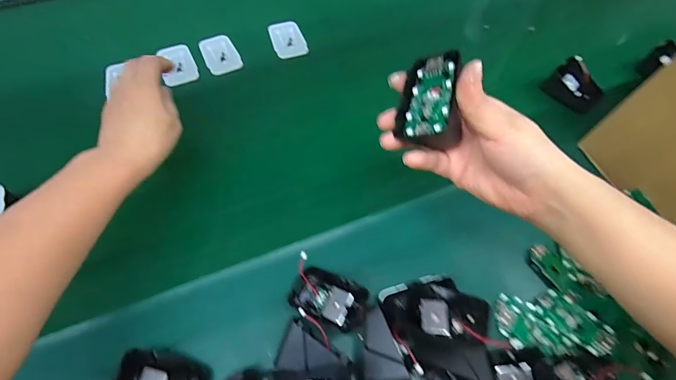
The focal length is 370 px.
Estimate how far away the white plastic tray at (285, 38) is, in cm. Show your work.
Edges: (283, 22), (294, 57)
Actual span ≈ 5.4 cm
Span in pixels = √((294 − 283)² + (57 − 22)²) = 37 px
Depth = focal length × actual span / span in pixels = 370 × 5.4 / 37 = 54.0 cm
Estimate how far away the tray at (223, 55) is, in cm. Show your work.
Edges: (213, 37), (228, 73)
Actual span ≈ 5.4 cm
Span in pixels = √((228 − 213)² + (73 − 37)²) = 39 px
Depth = focal length × actual span / span in pixels = 370 × 5.4 / 39 = 51.2 cm
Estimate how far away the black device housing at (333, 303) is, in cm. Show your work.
Edges: (293, 282), (364, 317)
Actual span ≈ 7.2 cm
Span in pixels = √((364 − 293)² + (317 − 282)²) = 79 px
Depth = focal length × actual span / span in pixels = 370 × 7.2 / 79 = 33.7 cm
